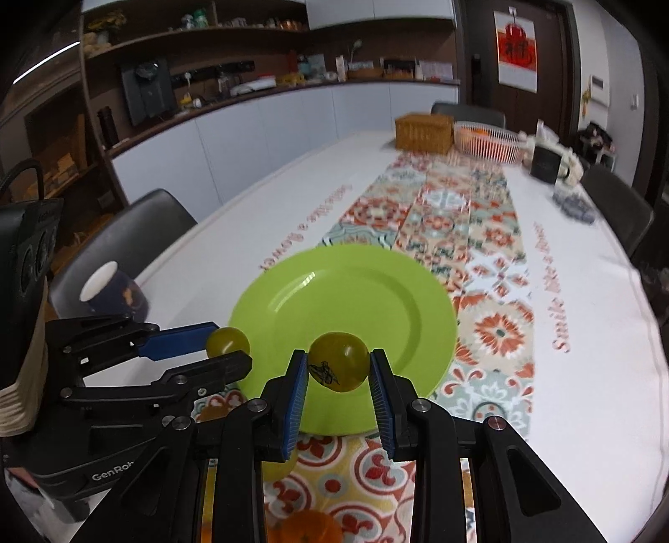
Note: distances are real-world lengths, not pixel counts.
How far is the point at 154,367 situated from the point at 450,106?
1.361 metres

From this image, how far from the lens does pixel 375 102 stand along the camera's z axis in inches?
56.79

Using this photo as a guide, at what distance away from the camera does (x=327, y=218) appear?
0.410 m

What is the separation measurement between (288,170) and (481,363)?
628 mm

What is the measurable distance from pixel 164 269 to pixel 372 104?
68.57 inches

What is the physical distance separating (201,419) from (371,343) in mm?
175

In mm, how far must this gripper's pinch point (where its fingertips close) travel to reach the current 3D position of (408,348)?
109

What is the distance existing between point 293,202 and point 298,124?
1183 millimetres

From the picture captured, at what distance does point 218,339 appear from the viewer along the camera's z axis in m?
0.143

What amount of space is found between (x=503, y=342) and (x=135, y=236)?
627 mm

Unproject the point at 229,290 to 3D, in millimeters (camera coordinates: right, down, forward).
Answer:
(-141, 3, 314)

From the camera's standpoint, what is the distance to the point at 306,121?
1364mm

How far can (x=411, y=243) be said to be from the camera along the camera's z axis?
1.107 ft

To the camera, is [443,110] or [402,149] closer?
[402,149]

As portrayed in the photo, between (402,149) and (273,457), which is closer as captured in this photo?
(273,457)

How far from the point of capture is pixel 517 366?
0.193m

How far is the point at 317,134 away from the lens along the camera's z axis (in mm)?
1507

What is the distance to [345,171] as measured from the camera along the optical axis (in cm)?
56.4

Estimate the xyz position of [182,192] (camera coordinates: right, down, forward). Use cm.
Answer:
(-62.8, -38.4, 84.9)

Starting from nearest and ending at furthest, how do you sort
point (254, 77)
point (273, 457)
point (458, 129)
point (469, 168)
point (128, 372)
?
point (273, 457)
point (128, 372)
point (469, 168)
point (458, 129)
point (254, 77)

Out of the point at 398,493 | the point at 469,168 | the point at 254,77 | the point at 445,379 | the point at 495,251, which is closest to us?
the point at 398,493

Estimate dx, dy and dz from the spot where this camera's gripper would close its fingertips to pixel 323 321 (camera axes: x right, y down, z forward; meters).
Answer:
(-0.016, -0.003, 0.125)

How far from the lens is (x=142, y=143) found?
0.610 m

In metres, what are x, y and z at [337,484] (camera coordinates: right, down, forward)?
(-0.001, 0.145, 0.149)

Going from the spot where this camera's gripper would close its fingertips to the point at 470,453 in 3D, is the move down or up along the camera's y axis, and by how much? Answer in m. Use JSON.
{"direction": "down", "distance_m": 0.017}

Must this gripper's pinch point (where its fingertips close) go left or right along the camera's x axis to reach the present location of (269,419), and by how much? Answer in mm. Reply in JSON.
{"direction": "left", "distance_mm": 24}

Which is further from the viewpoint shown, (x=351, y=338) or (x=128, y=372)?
(x=128, y=372)
